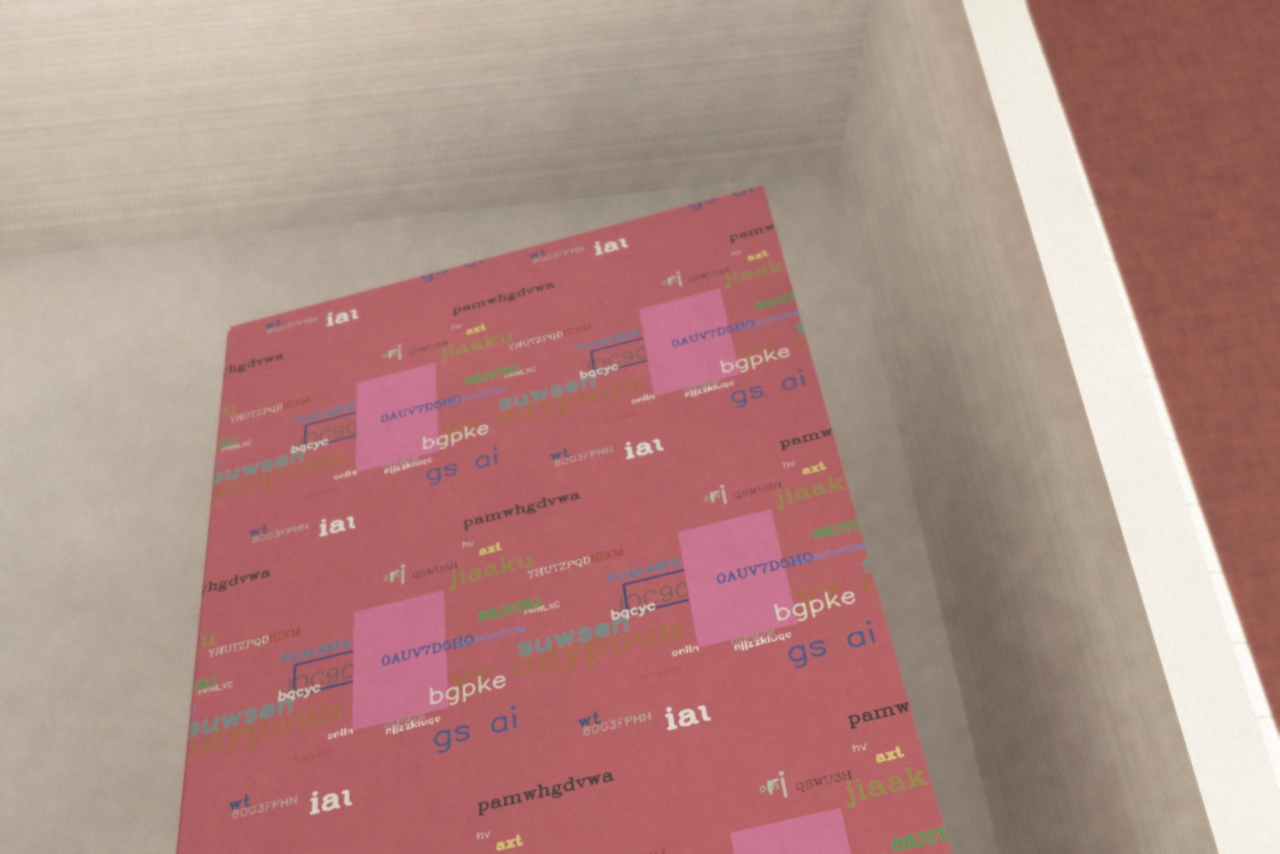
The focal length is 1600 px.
Operator: Quick one: depth of pixel (101,83)? Round it. Use a full sentence.
Robot: Along the camera's viewing axis, pixel (101,83) is 36 cm out.
Operator: Which object has the greater depth, pixel (409,464) or pixel (1143,751)? Use a full sentence.
Robot: Depth comparison of pixel (409,464) and pixel (1143,751): the farther is pixel (409,464).
Operator: Estimate how far pixel (1143,751) lies from pixel (101,83) in the physical scene. Round it. Use a full sentence.
Robot: distance from pixel (101,83) to pixel (1143,751) is roughly 26 cm
Operator: From where the camera stands, is pixel (823,474) or pixel (200,455) closer? Use a full sentence.
Robot: Comparing pixel (823,474) and pixel (200,455), the smaller distance from the camera belongs to pixel (823,474).
Operator: Depth estimate for pixel (485,520), please. Round it. Use a full sentence.
Robot: From the viewpoint of this photo, pixel (485,520) is 29 cm away.
Operator: How far is pixel (823,474) from pixel (859,392)? Round it. Tell me briefly.
Robot: Straight-line distance, pixel (823,474) to pixel (859,392): 12 cm.
